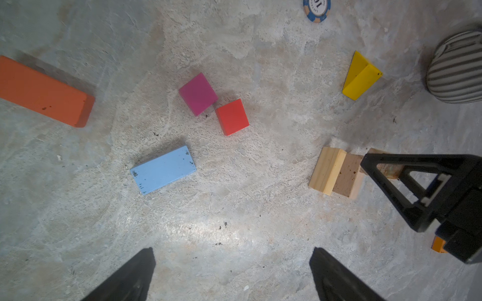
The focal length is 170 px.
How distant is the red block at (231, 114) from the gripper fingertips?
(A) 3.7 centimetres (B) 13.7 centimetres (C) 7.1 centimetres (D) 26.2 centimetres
(B)
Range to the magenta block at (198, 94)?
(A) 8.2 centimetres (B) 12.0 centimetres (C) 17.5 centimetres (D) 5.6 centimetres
(C)
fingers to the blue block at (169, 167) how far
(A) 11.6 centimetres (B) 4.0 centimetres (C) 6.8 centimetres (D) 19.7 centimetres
(A)
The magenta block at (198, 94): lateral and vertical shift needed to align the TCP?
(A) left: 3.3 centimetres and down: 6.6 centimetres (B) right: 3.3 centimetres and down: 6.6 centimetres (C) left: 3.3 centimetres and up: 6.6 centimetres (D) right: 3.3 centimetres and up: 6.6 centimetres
(C)
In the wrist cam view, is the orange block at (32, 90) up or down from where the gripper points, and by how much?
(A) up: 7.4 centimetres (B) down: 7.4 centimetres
(A)
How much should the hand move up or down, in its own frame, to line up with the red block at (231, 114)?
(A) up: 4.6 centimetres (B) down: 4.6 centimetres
(A)
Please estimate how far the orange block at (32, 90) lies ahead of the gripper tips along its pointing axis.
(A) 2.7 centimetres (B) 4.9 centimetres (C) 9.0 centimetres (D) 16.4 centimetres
(C)
